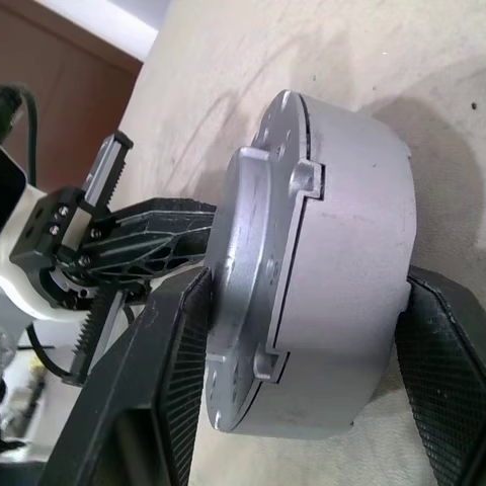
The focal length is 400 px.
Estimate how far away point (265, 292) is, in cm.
8.5
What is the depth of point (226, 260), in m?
0.097
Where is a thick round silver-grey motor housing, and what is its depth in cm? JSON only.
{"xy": [313, 233], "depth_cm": 7.6}
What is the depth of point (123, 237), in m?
0.150
